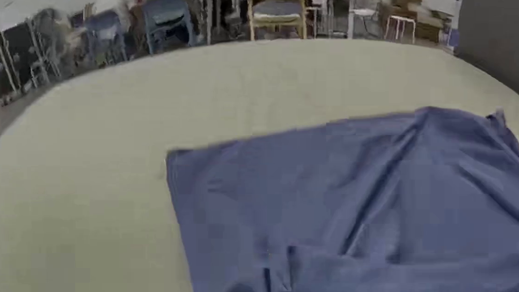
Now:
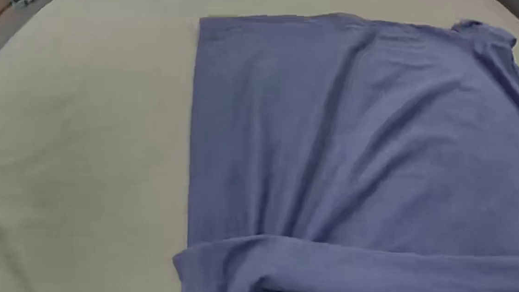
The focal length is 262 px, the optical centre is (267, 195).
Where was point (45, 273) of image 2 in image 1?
out of view
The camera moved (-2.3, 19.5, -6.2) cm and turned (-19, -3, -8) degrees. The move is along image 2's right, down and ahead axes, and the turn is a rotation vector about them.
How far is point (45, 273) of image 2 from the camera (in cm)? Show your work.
Same point in image 1: out of view, so can't triangulate
Depth by eye: about 19.0 cm
